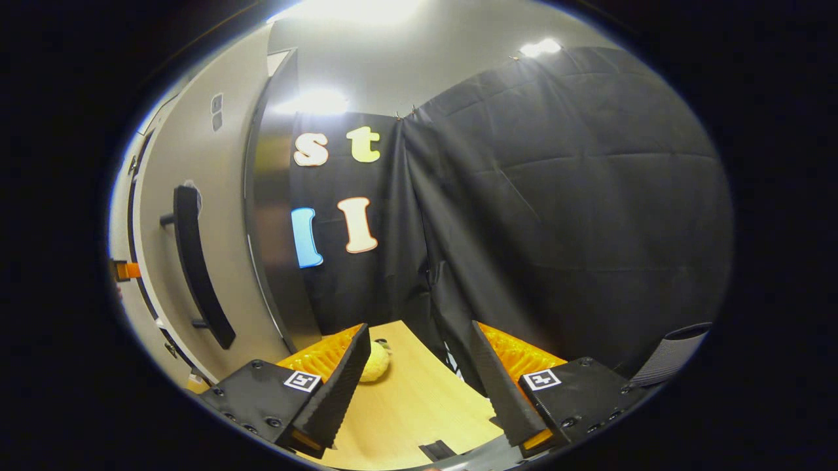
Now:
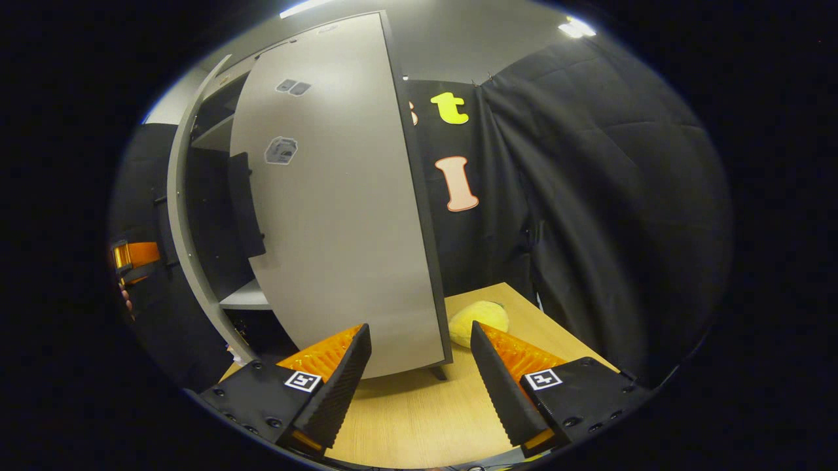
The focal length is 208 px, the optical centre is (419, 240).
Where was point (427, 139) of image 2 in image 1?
[334, 178]
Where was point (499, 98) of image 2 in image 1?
[415, 134]
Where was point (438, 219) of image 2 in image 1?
[335, 260]
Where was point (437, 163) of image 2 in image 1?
[339, 204]
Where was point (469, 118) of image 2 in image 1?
[380, 156]
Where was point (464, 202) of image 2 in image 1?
[363, 244]
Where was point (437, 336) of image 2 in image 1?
hidden
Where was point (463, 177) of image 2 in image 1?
[363, 218]
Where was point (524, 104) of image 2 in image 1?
[435, 143]
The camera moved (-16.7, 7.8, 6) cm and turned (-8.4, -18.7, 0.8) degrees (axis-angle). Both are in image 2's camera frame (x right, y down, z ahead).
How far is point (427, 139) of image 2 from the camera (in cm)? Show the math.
Match in image 1: (334, 178)
Lens distortion: too large to triangulate
Depth ≈ 93.4 cm
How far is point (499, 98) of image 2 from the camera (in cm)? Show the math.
Match in image 1: (415, 134)
Lens distortion: too large to triangulate
Depth ≈ 85.9 cm
